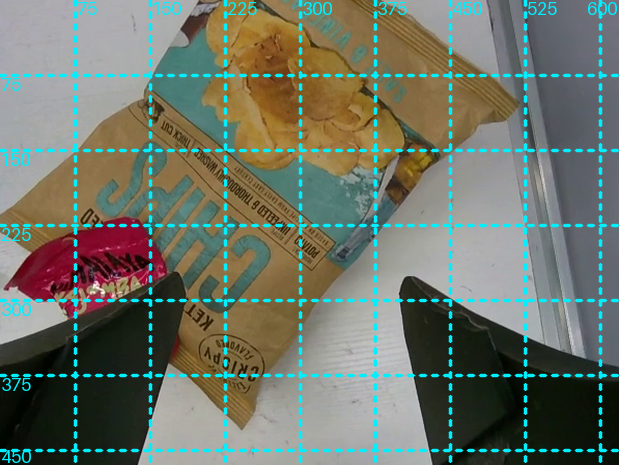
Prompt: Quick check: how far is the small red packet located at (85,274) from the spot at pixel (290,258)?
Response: roughly 0.122 m

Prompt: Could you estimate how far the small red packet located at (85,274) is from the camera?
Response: roughly 0.237 m

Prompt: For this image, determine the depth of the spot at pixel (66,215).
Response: roughly 0.254 m

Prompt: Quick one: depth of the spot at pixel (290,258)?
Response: roughly 0.230 m

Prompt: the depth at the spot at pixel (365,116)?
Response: roughly 0.222 m

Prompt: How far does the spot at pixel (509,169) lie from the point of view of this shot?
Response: roughly 0.306 m

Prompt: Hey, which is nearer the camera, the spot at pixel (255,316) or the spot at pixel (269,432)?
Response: the spot at pixel (255,316)

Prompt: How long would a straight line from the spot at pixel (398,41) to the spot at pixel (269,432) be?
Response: roughly 0.274 m

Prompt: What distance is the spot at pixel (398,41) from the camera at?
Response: roughly 0.235 m

